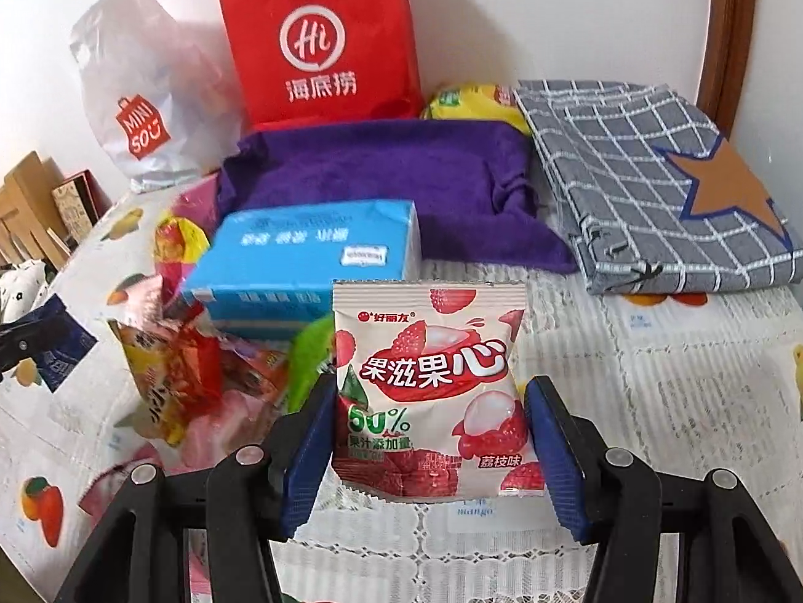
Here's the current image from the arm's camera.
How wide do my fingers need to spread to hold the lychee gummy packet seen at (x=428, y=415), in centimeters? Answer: 5.2cm.
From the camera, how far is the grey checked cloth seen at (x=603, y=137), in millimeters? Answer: 381mm.
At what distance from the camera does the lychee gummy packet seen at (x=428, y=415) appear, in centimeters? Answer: 10.1cm.
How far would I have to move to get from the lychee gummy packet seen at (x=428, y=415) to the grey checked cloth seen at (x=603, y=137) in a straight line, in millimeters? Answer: 398mm.
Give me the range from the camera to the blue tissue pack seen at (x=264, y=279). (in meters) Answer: 0.211m.
